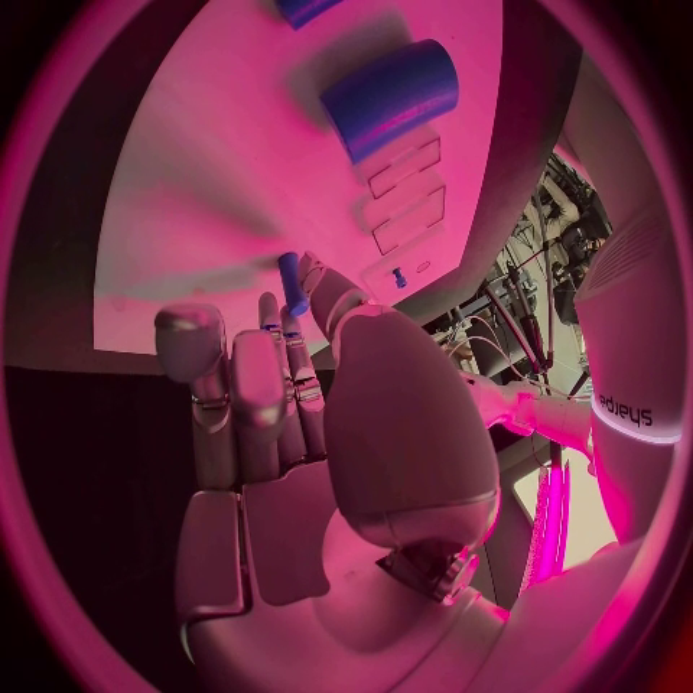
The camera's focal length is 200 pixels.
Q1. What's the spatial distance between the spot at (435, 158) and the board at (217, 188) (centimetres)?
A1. ~14 cm.

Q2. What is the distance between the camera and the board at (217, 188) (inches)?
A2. ~3 in.

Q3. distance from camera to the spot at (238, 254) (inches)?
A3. ~5 in.

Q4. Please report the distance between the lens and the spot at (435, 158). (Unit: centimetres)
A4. ~10 cm.

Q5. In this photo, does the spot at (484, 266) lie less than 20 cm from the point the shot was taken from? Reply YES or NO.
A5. NO.

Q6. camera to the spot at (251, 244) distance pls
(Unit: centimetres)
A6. ~13 cm.

